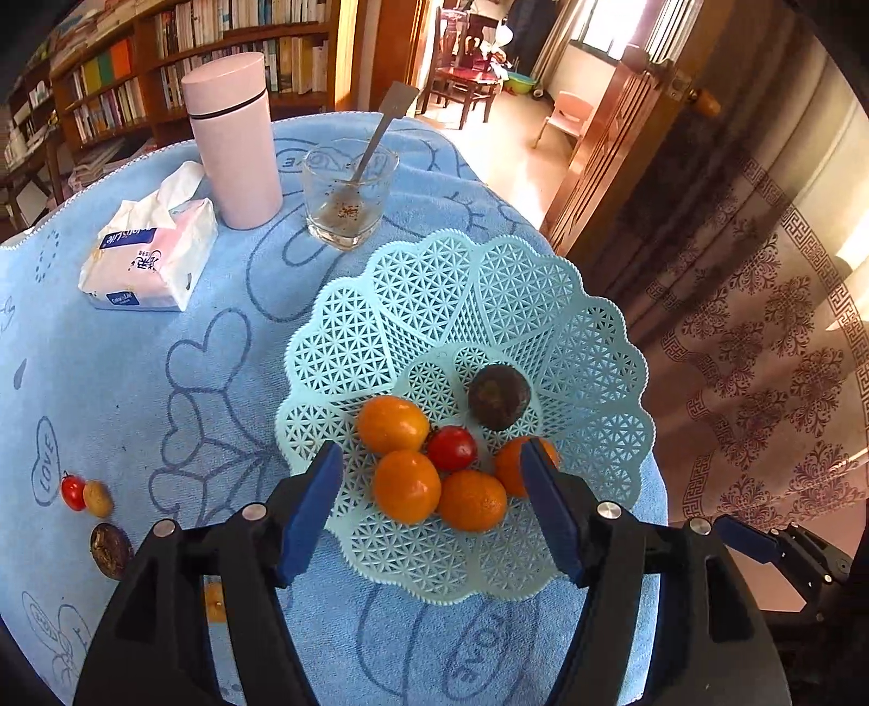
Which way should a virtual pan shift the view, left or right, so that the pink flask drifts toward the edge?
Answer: right
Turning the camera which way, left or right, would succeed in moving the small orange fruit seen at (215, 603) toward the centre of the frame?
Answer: left
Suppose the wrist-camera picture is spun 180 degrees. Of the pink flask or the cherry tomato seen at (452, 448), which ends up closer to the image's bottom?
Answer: the pink flask
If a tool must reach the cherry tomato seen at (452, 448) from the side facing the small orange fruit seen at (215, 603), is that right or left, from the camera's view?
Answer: left
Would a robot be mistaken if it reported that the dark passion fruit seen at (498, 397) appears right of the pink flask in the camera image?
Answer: no
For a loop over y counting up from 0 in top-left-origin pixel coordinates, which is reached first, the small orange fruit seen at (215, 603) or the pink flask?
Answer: the pink flask
